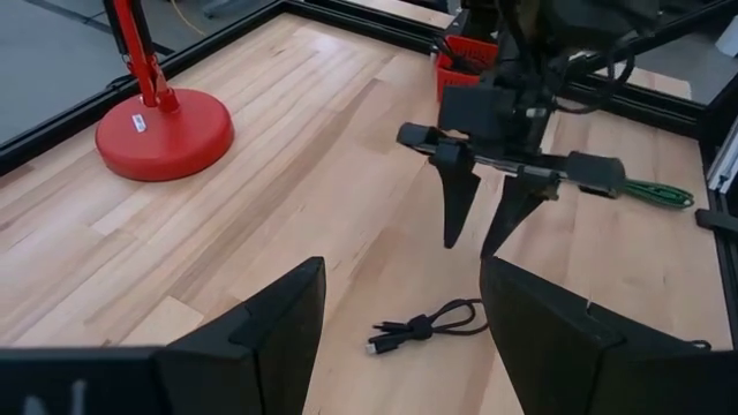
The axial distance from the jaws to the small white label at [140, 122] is 34.4 cm.
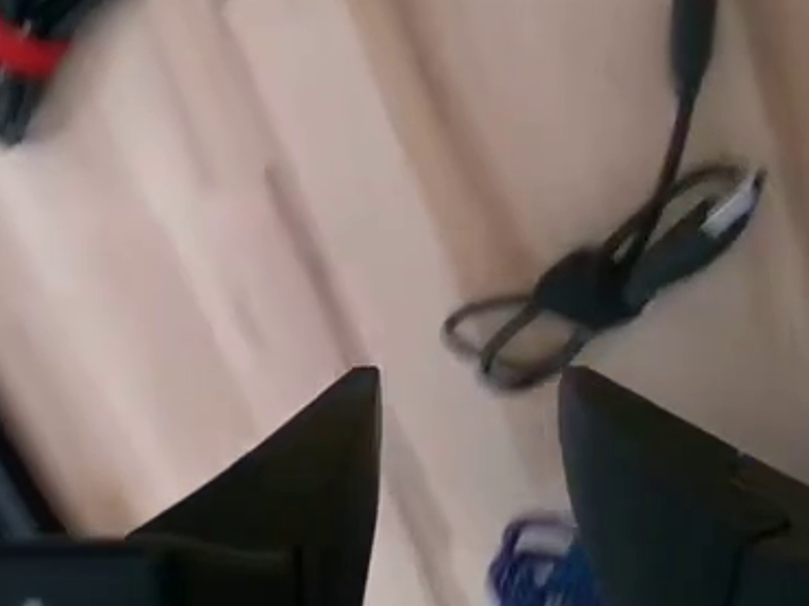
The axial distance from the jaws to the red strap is 14.9 cm.
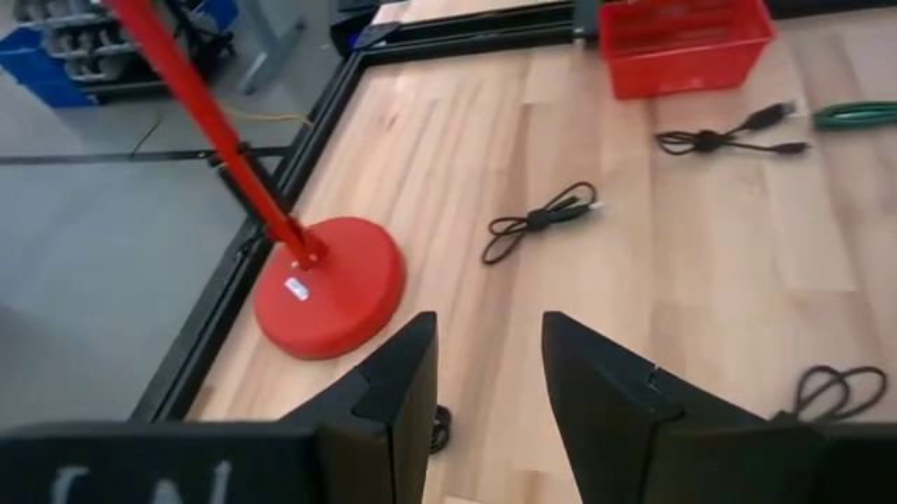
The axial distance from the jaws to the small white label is 29.6 cm.
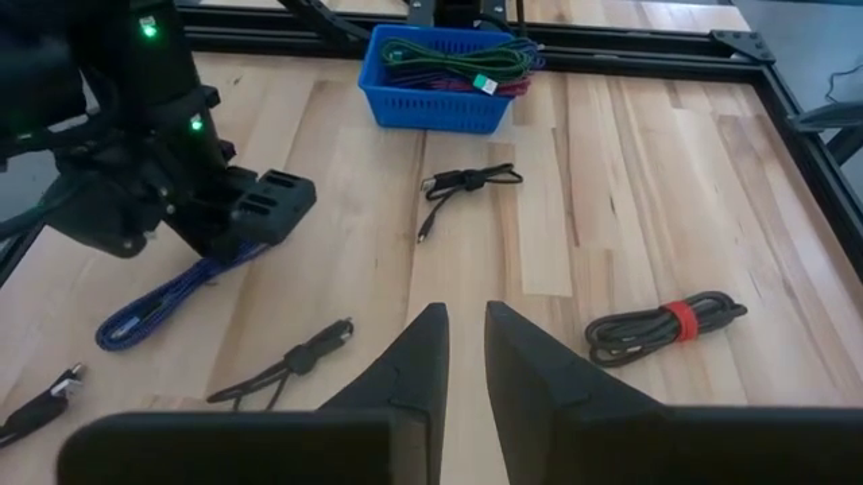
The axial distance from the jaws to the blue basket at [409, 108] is 36.4 cm.
